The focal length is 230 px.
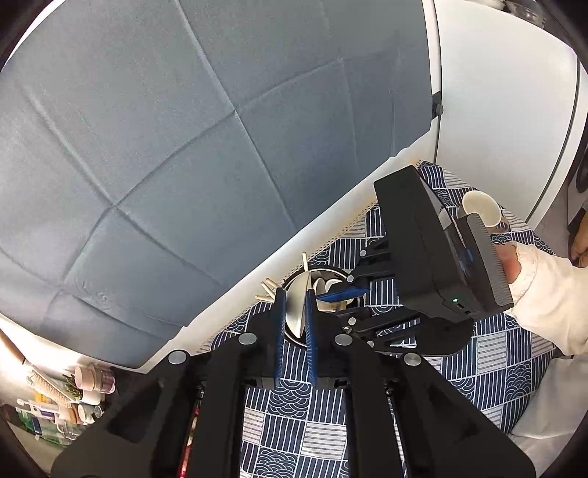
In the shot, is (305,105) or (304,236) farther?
(304,236)

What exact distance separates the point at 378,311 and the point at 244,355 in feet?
1.17

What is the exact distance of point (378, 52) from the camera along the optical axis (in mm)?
315

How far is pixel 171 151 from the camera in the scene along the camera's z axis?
245mm

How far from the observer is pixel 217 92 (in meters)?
0.23

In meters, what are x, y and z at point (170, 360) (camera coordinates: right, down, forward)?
(-0.045, 0.044, 0.065)

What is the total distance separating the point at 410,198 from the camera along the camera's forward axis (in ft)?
0.36

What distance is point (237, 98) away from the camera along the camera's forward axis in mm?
254

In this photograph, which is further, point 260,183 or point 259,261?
point 259,261

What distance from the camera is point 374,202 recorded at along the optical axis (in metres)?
0.52

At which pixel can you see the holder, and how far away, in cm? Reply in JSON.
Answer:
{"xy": [323, 274], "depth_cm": 28.4}

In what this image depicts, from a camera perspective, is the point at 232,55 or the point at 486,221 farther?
the point at 486,221

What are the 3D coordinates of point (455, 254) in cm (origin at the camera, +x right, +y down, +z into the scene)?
(7.5, 0.7, 8.5)

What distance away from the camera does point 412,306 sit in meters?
0.09

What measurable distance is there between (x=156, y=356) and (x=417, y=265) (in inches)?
24.16

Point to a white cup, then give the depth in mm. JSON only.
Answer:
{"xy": [480, 209], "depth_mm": 370}

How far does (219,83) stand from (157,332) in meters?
0.49

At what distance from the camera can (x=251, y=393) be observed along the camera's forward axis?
347 millimetres

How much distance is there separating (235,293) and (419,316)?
15.98 inches
